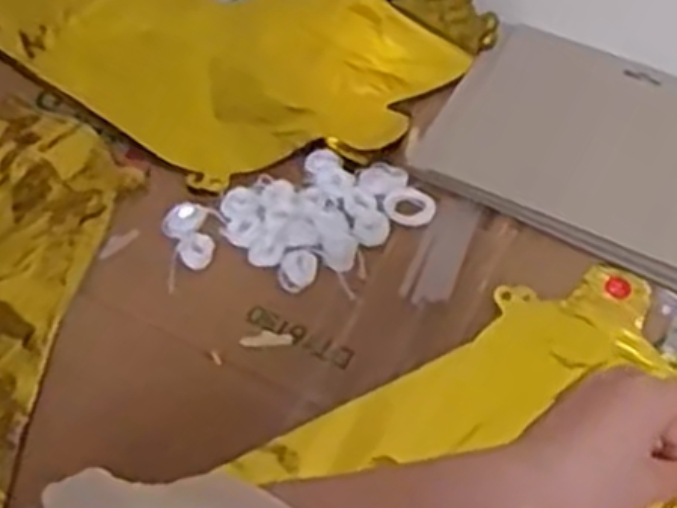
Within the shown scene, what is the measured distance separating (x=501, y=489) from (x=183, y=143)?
0.346 m

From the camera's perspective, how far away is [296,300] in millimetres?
605

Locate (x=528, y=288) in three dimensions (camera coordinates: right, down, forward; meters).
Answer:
(0.109, 0.020, 0.605)

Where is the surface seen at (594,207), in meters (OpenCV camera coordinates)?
(0.162, -0.029, 0.655)

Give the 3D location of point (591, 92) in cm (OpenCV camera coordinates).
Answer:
(17.3, -10.9, 70.2)

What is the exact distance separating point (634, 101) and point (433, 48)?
145 mm

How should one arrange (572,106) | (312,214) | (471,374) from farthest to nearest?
(572,106)
(312,214)
(471,374)

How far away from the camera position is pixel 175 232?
0.624 m

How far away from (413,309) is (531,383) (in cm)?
8.0

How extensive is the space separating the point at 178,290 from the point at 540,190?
230 mm

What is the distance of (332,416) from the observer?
1.846 feet

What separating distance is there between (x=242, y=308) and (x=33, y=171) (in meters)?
0.157

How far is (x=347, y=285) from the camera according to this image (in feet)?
1.997

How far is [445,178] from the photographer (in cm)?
65.8

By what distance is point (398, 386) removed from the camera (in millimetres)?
574

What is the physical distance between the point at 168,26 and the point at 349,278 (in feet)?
0.857

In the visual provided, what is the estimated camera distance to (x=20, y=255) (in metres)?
0.613

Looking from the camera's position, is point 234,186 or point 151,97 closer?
point 234,186

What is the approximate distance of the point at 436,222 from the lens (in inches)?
24.99

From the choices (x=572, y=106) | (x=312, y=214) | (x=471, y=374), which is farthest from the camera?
(x=572, y=106)

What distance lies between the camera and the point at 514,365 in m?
0.571

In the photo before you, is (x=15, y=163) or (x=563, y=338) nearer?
(x=563, y=338)

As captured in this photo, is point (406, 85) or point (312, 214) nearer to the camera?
point (312, 214)
